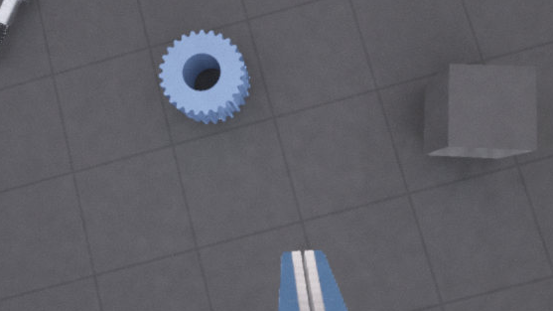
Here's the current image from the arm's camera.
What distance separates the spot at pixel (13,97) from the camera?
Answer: 18.0cm
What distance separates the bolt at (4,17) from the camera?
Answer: 17.6cm
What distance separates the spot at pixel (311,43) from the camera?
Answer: 17.7cm
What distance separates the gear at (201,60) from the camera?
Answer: 16.7cm
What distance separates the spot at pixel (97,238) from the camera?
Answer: 17.3cm
